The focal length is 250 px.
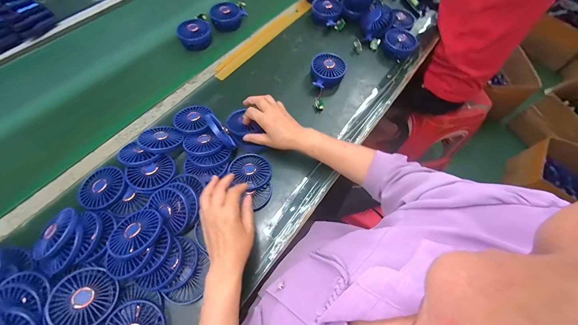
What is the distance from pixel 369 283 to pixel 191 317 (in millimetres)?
342

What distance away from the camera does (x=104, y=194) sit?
0.462 metres

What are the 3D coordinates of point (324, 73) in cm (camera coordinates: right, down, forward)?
(8.8, -22.1, 61.0)

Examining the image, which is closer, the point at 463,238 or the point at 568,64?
the point at 463,238

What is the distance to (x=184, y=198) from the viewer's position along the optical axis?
0.447 metres

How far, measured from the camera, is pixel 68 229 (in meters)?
0.409

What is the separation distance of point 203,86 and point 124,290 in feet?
1.477

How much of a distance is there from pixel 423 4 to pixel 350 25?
0.274 m

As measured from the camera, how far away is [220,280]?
34.6 cm

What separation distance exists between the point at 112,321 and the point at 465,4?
1.076 m

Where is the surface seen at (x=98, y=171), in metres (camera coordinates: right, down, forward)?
(-0.374, 0.018, 0.485)

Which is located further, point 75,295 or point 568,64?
point 568,64

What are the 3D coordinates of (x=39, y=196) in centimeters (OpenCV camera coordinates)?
(-47.5, 6.5, 47.0)

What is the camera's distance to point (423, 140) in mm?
1033

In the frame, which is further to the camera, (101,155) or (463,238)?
(101,155)

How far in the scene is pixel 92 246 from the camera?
41.2 cm

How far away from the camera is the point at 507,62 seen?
1.387 m

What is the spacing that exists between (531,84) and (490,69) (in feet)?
2.942

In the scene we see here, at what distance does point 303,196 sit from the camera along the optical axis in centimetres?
51.2

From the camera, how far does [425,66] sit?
0.813 meters

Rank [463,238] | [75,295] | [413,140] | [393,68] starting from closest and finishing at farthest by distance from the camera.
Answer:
[463,238]
[75,295]
[393,68]
[413,140]

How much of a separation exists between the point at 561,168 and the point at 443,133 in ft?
2.442

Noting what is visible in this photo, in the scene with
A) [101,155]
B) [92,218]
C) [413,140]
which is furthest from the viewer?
[413,140]
